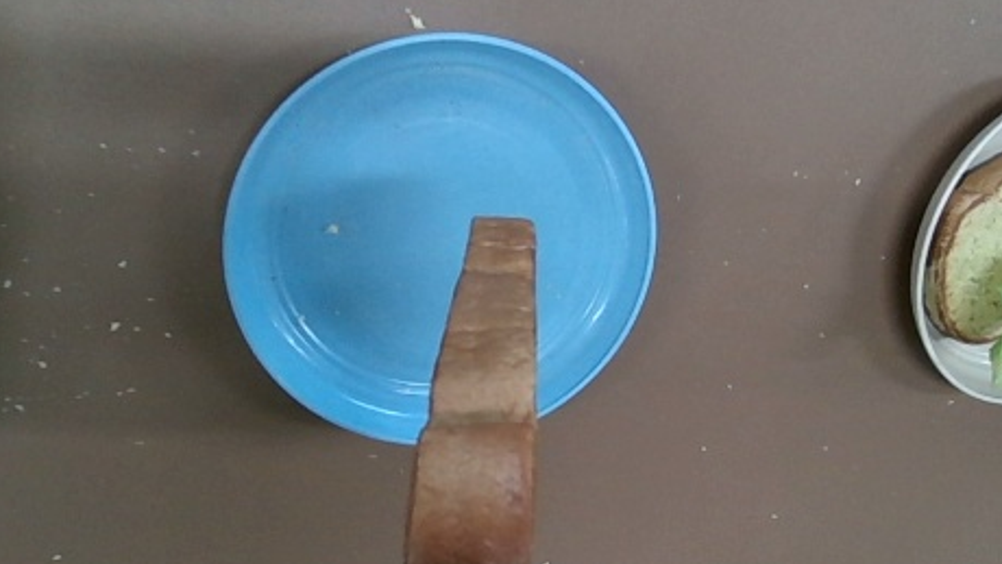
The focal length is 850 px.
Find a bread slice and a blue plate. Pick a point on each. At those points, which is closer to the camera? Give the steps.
Bread slice: pixel (1000, 205), depth ~ 45.5 cm
Blue plate: pixel (423, 133), depth ~ 38.2 cm
Comparison: 38.2 < 45.5
Answer: blue plate
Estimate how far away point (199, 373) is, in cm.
40.0
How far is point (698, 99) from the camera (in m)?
0.418
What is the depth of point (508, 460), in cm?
12.8
